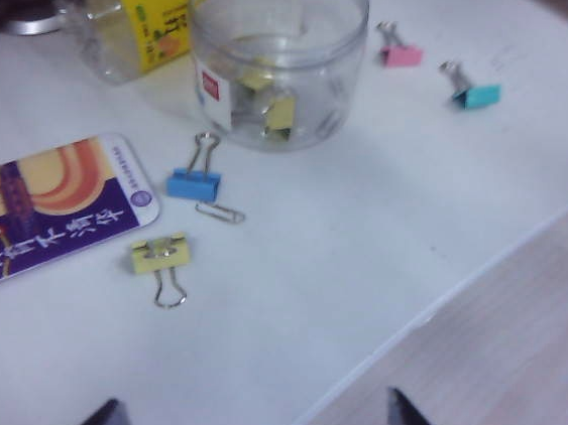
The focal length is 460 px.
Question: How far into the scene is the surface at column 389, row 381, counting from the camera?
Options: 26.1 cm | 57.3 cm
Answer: 26.1 cm

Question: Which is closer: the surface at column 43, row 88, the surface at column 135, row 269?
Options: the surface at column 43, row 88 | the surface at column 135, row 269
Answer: the surface at column 135, row 269

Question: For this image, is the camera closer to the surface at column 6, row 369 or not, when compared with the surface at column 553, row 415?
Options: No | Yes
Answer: Yes

